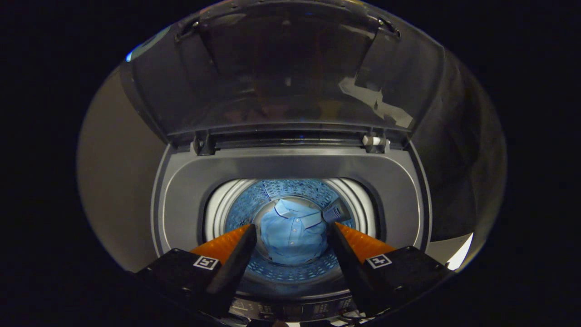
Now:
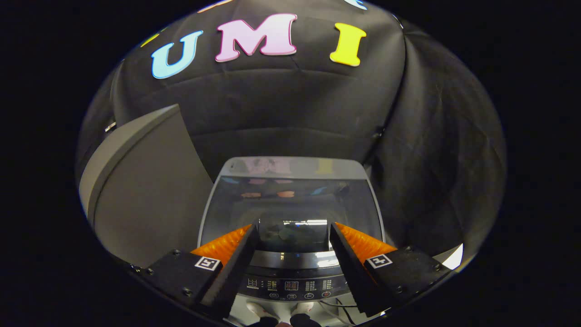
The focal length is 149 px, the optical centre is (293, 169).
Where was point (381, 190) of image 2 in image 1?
hidden
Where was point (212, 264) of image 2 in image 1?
on the gripper
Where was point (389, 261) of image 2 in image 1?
on the gripper
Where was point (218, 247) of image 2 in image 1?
on the gripper
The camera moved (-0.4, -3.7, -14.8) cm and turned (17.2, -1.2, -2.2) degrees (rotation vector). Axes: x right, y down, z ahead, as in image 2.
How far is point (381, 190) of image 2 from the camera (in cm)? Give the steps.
Same point in image 1: hidden, so can't triangulate
Depth by eye ≈ 82.8 cm
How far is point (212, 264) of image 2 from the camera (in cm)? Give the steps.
Same point in image 1: it moves with the camera, so can't triangulate
Depth by eye ≈ 6.2 cm
